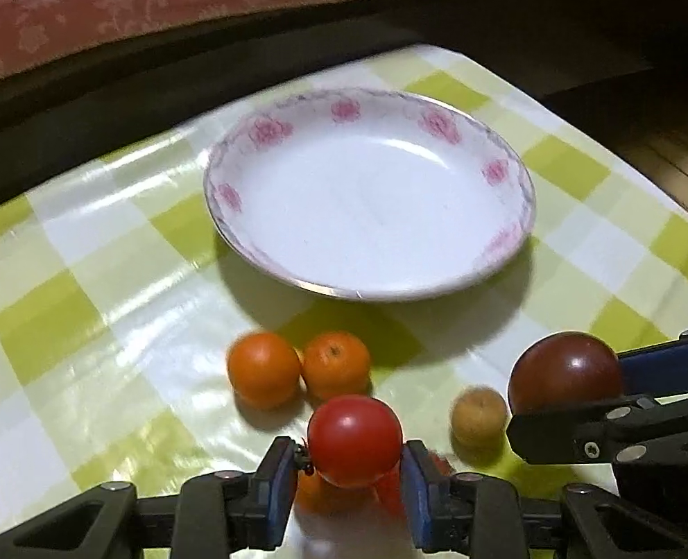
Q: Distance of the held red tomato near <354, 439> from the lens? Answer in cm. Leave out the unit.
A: 14.0
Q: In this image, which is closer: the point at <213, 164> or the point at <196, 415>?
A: point at <196, 415>
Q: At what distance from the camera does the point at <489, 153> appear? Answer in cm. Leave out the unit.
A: 30.8
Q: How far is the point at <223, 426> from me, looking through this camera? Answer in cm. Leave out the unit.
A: 21.3
